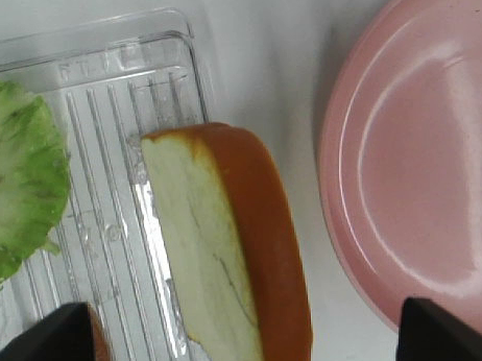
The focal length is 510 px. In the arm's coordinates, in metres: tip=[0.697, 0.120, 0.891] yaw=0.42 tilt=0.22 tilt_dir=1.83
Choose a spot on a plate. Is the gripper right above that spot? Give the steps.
Plate: at (449, 164)
Spot straight below the gripper: (237, 288)
Error right in the image ≈ 0.117 m
Error up in the image ≈ 0.030 m
Image right, in the arm's axes = (cos(yaw), sin(yaw)) = (cos(0.42), sin(0.42)) = (0.913, 0.408)
Image up, in the arm's axes = (-sin(yaw), cos(yaw)) = (-0.408, 0.913)
Move = error right × image right + error up × image up = 0.117 × (0.913, 0.408) + 0.030 × (-0.408, 0.913) = (0.095, 0.075) m
Target = tip + move = (0.697, 0.120) + (0.095, 0.075) = (0.792, 0.195) m
Length of the move = √(0.095² + 0.075²) = 0.121 m
Lined up (within 0.02 m)? 0.121 ≥ 0.02, so no
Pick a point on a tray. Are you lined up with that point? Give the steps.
Tray: at (117, 78)
Spot straight below the gripper: (237, 288)
Error right in the image ≈ -0.059 m
Error up in the image ≈ 0.071 m
Image right, in the arm's axes = (cos(yaw), sin(yaw)) = (cos(0.42), sin(0.42)) = (0.913, 0.408)
Image up, in the arm's axes = (-sin(yaw), cos(yaw)) = (-0.408, 0.913)
Move = error right × image right + error up × image up = -0.059 × (0.913, 0.408) + 0.071 × (-0.408, 0.913) = (-0.083, 0.041) m
Target = tip + move = (0.697, 0.120) + (-0.083, 0.041) = (0.614, 0.161) m
Length of the move = √((-0.083)² + 0.041²) = 0.093 m
Lined up (within 0.02 m)? 0.093 ≥ 0.02, so no
